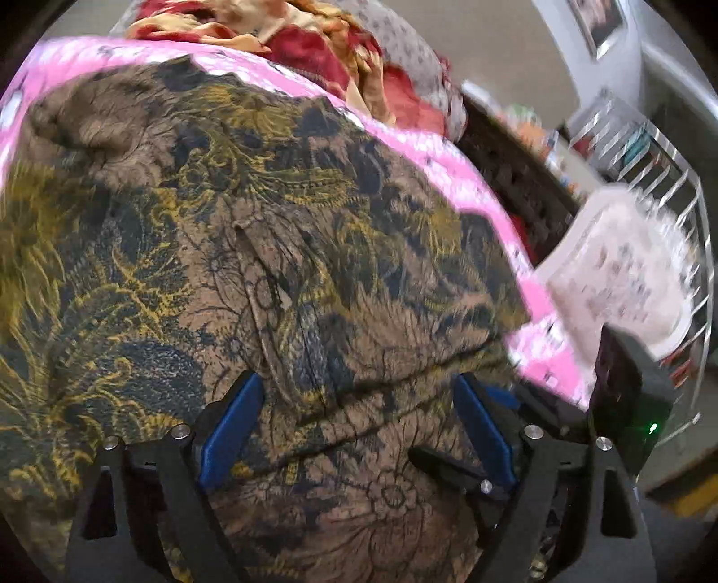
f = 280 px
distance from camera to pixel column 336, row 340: 5.2 inches
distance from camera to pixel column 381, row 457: 4.5 inches
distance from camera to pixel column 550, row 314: 15.0 inches
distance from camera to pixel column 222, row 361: 3.7 inches
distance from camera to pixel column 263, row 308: 4.7 inches
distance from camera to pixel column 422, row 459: 4.8 inches
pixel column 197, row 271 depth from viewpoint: 4.2 inches
